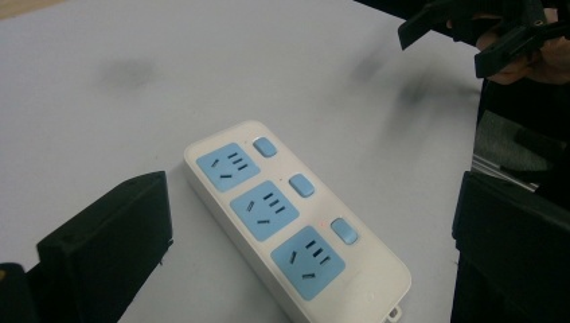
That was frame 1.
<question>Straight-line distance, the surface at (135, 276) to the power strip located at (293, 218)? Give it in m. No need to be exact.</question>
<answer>0.13 m</answer>
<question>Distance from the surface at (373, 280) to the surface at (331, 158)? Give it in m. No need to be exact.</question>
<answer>0.12 m</answer>
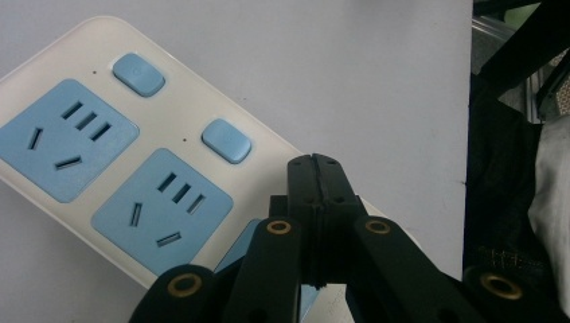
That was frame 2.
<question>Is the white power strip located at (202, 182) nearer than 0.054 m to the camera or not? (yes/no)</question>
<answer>no</answer>
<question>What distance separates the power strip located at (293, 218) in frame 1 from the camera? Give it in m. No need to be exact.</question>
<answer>0.19 m</answer>
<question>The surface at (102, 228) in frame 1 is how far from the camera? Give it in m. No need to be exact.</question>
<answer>0.06 m</answer>
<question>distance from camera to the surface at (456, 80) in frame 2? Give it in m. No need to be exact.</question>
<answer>0.19 m</answer>
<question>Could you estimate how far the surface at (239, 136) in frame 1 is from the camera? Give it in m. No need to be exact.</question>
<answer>0.23 m</answer>
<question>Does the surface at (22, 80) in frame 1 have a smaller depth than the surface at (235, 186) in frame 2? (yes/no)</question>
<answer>no</answer>
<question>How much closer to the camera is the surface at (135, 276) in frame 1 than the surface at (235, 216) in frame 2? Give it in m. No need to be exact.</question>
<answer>0.03 m</answer>
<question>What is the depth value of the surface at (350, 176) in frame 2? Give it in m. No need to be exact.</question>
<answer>0.15 m</answer>
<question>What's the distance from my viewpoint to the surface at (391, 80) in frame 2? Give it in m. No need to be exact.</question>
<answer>0.17 m</answer>
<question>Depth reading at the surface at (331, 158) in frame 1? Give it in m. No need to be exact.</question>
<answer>0.27 m</answer>
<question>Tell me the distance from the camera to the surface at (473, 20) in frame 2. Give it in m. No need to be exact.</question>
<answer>1.19 m</answer>
